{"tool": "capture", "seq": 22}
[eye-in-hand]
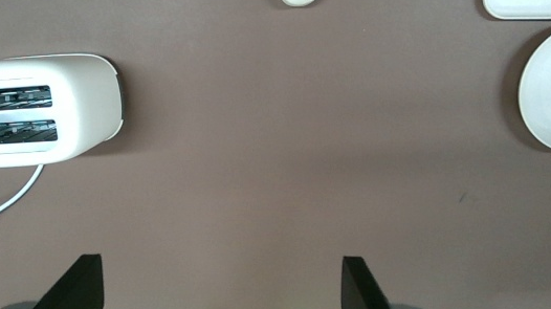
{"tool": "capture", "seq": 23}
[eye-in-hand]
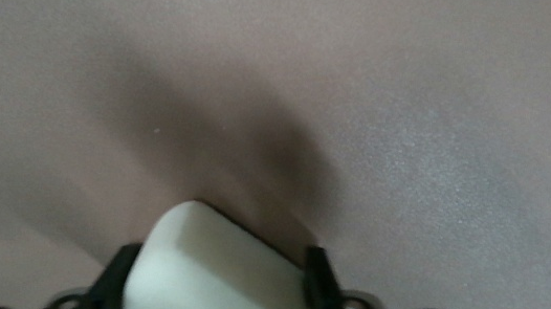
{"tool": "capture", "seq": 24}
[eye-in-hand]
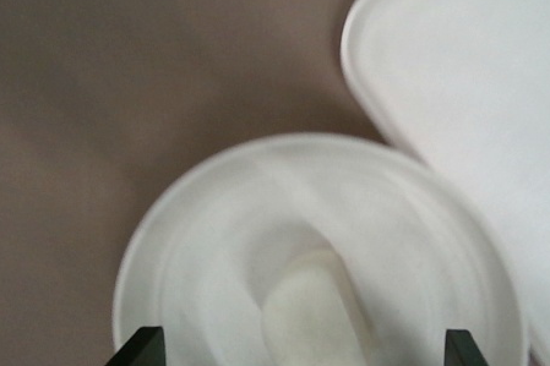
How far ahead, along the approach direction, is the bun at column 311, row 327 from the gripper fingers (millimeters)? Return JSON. {"value_mm": 63}
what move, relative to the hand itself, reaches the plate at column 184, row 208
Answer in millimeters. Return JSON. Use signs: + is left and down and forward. {"left_mm": 60, "down_mm": -42, "forward_mm": 62}
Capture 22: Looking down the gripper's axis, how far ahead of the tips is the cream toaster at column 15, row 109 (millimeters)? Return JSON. {"value_mm": 334}
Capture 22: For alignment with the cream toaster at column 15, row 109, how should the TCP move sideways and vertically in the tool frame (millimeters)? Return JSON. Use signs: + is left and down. {"left_mm": 274, "down_mm": -55}
